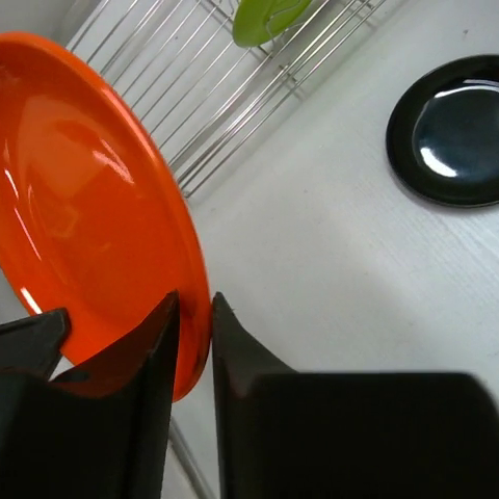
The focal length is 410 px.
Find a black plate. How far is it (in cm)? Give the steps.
Location: (466, 132)
Edges: (466, 58), (466, 205)
Apparent size = 205 - 58 = 147 px
Real size ~ 14.7 cm
Depth = focal length * real size / apparent size = 410 * 14.7 / 147 = 41.0 cm
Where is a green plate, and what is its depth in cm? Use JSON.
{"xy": [260, 20], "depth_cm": 42.0}
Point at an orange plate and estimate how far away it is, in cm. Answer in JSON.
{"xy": [82, 212], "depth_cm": 18.3}
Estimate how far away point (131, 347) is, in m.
0.092
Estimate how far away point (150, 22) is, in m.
0.630
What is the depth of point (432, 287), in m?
0.394
